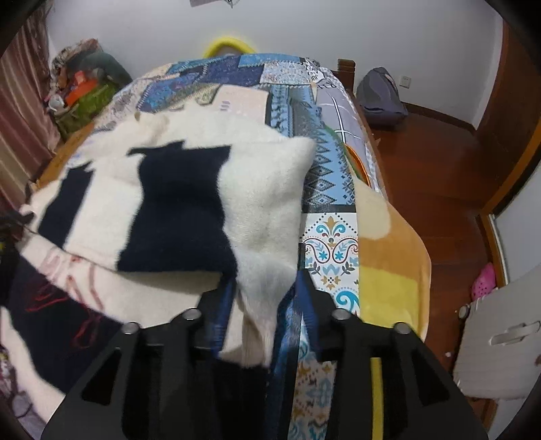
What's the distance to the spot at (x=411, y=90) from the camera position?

Maybe 104.9 centimetres.

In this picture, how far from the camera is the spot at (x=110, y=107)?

I'd estimate 55.8 centimetres.

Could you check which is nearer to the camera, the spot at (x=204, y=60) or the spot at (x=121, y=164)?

Closer: the spot at (x=121, y=164)

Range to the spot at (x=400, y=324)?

The camera is 6.5 centimetres from the spot at (x=400, y=324).

